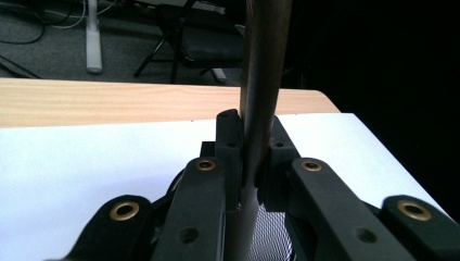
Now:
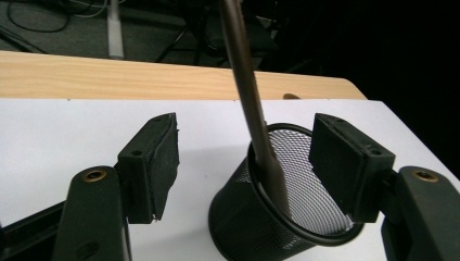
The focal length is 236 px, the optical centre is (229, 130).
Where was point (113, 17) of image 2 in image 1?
[91, 28]
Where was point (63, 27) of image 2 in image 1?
[38, 38]
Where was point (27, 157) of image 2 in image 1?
out of view
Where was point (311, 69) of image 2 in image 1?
[293, 77]
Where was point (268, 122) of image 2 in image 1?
hidden
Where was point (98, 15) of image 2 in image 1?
[76, 26]
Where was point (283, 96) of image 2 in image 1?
hidden
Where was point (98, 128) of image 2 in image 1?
[27, 161]
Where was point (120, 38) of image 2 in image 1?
[99, 49]
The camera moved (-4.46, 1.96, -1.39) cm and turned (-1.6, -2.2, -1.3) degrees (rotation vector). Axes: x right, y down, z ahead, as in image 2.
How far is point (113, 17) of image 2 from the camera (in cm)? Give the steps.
Same point in image 1: (91, 28)
Lens distortion: small
Corrected for the turn = (91, 28) rotated by (1.6, 2.2, 1.3) degrees = (104, 19)
Shift in x = 104 − 113 = -9 px, too small to triangulate
Estimated depth ≈ 135.9 cm
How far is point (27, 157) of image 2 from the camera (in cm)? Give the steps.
Same point in image 1: out of view, so can't triangulate
Estimated depth ≈ 19.3 cm
